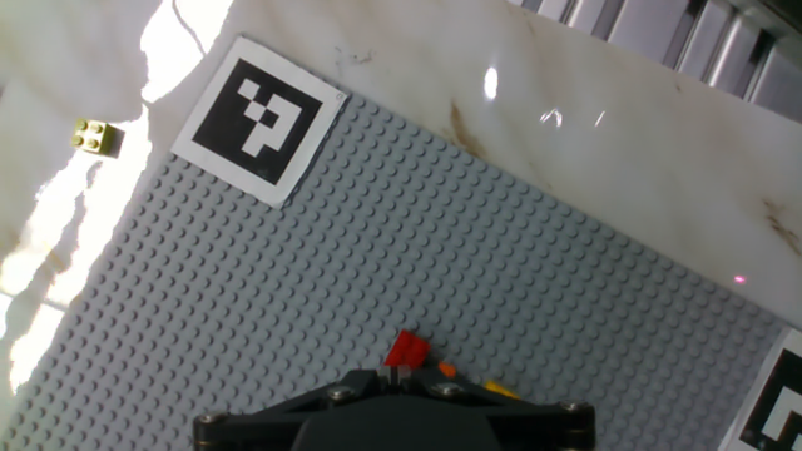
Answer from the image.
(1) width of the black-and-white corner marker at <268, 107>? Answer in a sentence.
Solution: The physical width of the black-and-white corner marker at <268, 107> comes out to 6.6 cm.
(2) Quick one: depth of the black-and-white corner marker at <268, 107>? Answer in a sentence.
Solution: Looking through the camera, the black-and-white corner marker at <268, 107> is about 29.5 cm away.
